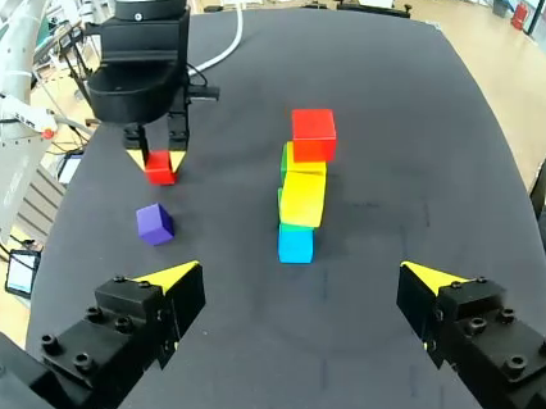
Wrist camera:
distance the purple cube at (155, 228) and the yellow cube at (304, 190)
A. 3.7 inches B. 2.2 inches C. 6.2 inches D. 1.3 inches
C
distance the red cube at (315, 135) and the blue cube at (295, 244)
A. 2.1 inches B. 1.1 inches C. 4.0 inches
C
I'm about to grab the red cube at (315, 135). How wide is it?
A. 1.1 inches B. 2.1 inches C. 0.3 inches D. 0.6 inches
A
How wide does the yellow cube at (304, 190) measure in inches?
1.2 inches
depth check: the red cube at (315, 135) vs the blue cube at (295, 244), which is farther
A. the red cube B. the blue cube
B
